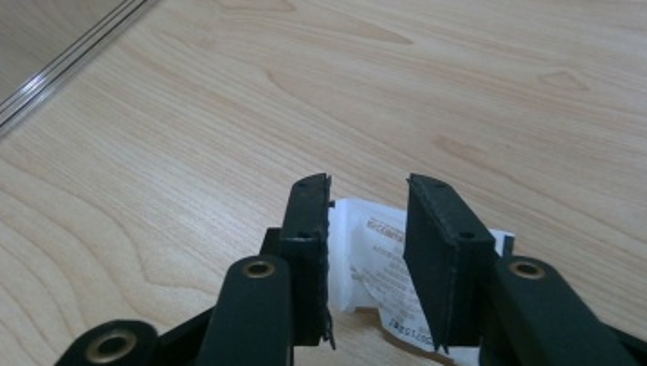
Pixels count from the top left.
Is the box at (53,27) less than 56 cm away from where the picture was taken? Yes or no? Answer: Yes
Depth reading at the spot at (496,231)? Use cm. Round it. Digits only. Answer: 14
How far would I have to move to get from the box at (53,27) to the spot at (437,110) in a straight line? Use cm. Round it. Digits only. Answer: 23
What distance is the spot at (417,356) from the camera at? Use cm. Round it. Digits only. Answer: 13
Which is further off, the spot at (330,139) or the spot at (345,363)? Answer: spot at (330,139)
